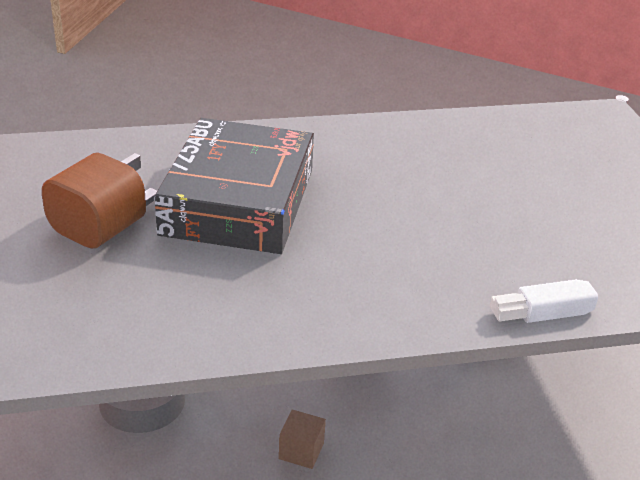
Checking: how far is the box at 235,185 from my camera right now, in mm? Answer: 512mm
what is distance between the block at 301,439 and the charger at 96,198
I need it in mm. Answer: 182mm
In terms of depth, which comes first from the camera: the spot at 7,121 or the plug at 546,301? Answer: The plug at 546,301
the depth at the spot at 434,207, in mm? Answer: 553mm
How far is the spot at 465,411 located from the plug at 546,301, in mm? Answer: 157mm
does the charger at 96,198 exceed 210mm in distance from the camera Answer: Yes
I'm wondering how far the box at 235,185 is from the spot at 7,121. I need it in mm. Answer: 2840mm
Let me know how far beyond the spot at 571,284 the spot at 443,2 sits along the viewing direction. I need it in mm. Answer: 3190mm
